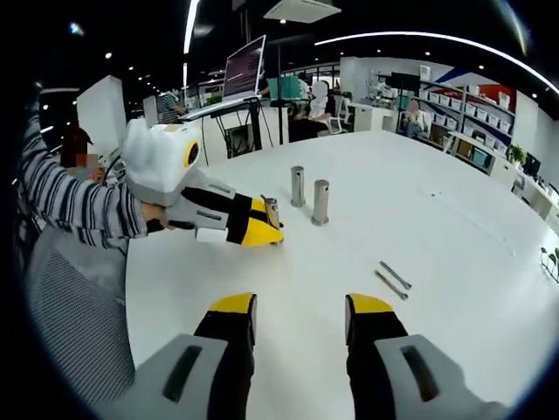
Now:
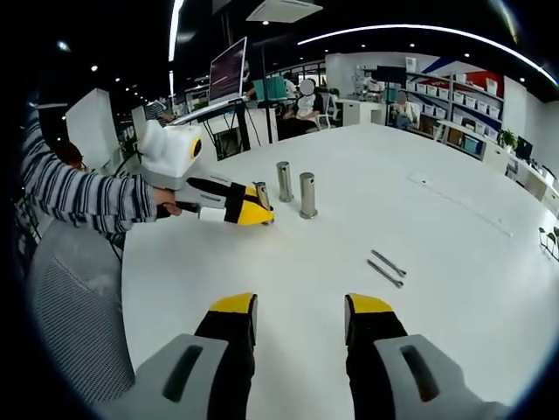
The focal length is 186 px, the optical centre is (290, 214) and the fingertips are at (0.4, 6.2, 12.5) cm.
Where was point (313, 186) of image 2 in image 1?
[327, 194]
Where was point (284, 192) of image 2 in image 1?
[296, 197]
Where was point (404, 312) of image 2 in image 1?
[409, 322]
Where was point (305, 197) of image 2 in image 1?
[318, 204]
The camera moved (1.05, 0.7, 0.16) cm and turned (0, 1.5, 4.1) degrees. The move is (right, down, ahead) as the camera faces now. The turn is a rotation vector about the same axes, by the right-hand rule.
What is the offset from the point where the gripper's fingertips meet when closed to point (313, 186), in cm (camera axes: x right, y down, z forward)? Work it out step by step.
Same point in image 1: (327, 194)
Lens distortion: small
Corrected for the turn = (327, 194) rotated by (0, -1.5, -4.1) degrees = (320, 192)
Disparity in x = 320 - 313 = 7 px, too small to triangulate
Depth ≈ 24.3 cm
Right of the camera = (x - centre x) × depth / focal length = (313 - 290) × 24.3 / 186 = 3.0 cm
Down from the camera = (y - centre y) × depth / focal length = (186 - 214) × 24.3 / 186 = -3.7 cm
Offset = (right, down, depth) - fingertips = (3.0, -3.7, 24.3) - (0.4, 6.2, 12.5) = (2.6, -9.9, 11.8) cm
Would the fingertips close on that exact spot? no
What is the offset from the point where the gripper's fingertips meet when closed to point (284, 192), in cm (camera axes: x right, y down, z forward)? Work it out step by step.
Same point in image 1: (296, 197)
Lens distortion: small
Corrected for the turn = (296, 197) rotated by (0, -1.5, -4.1) degrees = (290, 197)
Disparity in x = 290 - 284 = 6 px, too small to triangulate
Depth ≈ 30.0 cm
Right of the camera = (x - centre x) × depth / focal length = (284 - 290) × 30.0 / 186 = -1.0 cm
Down from the camera = (y - centre y) × depth / focal length = (192 - 214) × 30.0 / 186 = -3.5 cm
Offset = (right, down, depth) - fingertips = (-1.0, -3.5, 30.0) - (0.4, 6.2, 12.5) = (-1.4, -9.7, 17.5) cm
Would the fingertips close on that exact spot? no
